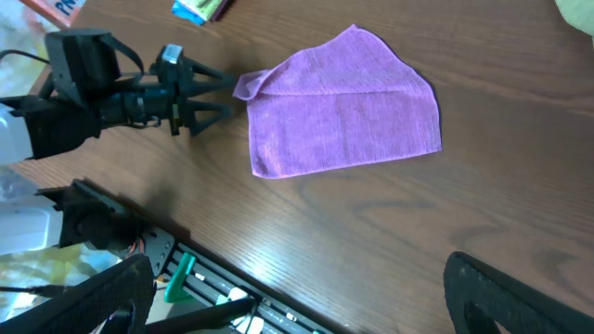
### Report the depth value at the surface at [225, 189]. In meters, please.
0.518 m

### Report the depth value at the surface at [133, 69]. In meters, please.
0.678 m

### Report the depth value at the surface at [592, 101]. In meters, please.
0.385 m

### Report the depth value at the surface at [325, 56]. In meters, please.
0.523 m

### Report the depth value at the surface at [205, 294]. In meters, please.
0.459 m

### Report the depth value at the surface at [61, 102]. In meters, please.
0.356 m

